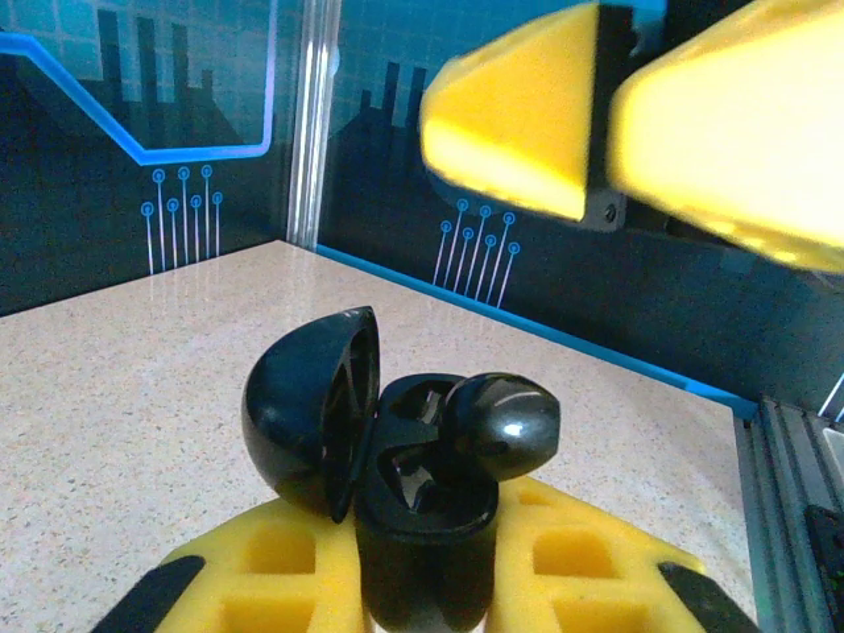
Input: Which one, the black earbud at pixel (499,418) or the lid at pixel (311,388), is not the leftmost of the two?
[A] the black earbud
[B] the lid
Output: A
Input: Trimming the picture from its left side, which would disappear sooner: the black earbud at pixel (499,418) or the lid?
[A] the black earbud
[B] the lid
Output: B
